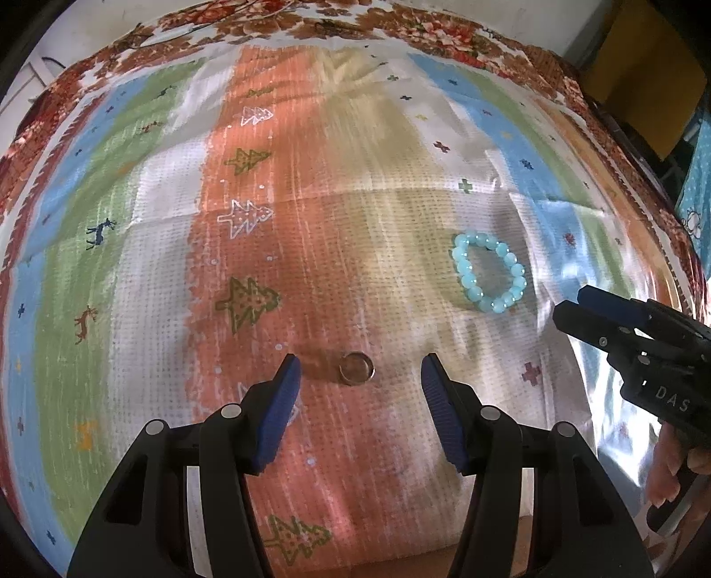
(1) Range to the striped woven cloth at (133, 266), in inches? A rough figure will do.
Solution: approx. 6 in
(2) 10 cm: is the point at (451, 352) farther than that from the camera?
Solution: yes
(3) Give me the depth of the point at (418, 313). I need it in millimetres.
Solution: approx. 178 mm
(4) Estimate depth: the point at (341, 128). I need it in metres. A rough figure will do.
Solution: approx. 0.24 m
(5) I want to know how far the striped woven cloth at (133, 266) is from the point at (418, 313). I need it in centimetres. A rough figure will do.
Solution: approx. 21 cm
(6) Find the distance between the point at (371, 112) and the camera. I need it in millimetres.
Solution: approx. 259 mm
